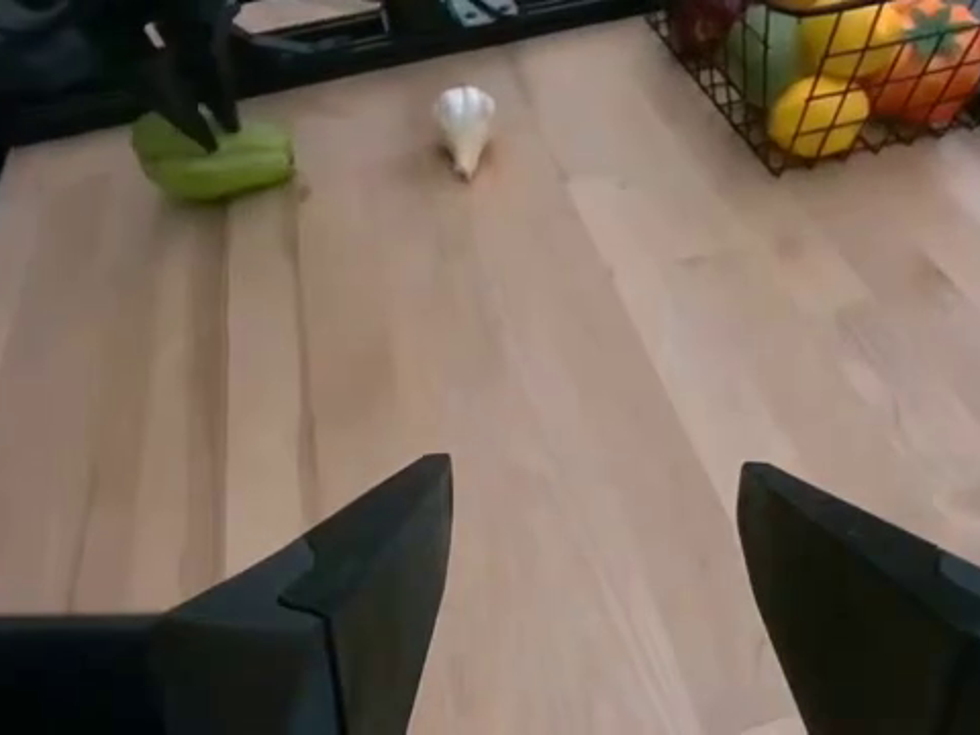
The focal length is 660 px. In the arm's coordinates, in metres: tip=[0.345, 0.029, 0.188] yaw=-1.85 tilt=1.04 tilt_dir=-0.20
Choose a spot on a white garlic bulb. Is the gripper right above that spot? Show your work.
White garlic bulb: at (466, 105)
Spot straight below the gripper: (633, 721)
Offset right in the image ~ -0.084 m
Offset up in the image ~ 0.385 m
Image right, in the arm's axes = (cos(yaw), sin(yaw)) = (cos(-1.85), sin(-1.85)) = (-0.276, -0.961)
Image up, in the arm's axes = (-sin(yaw), cos(yaw)) = (0.961, -0.276)
Move = offset right * image right + offset up * image up = -0.084 * (-0.276, -0.961) + 0.385 * (0.961, -0.276) = (0.393, -0.026) m
Goal = tip + move = (0.345, 0.029) + (0.393, -0.026) = (0.738, 0.003) m
Distance to move = sqrt(0.393**2 + (-0.026)**2) = 0.394 m
Lined up (within 0.02 m)? 0.394 >= 0.02, so no
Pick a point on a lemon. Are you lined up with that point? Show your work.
Lemon: at (819, 109)
Spot straight below the gripper: (633, 721)
Offset right in the image ~ 0.151 m
Offset up in the image ~ 0.346 m
Image right, in the arm's axes = (cos(yaw), sin(yaw)) = (cos(-1.85), sin(-1.85)) = (-0.276, -0.961)
Image up, in the arm's axes = (-sin(yaw), cos(yaw)) = (0.961, -0.276)
Move = offset right * image right + offset up * image up = 0.151 * (-0.276, -0.961) + 0.346 * (0.961, -0.276) = (0.291, -0.241) m
Goal = tip + move = (0.345, 0.029) + (0.291, -0.241) = (0.636, -0.212) m
Distance to move = sqrt(0.291**2 + (-0.241)**2) = 0.378 m
Lined up (within 0.02 m)? 0.378 >= 0.02, so no
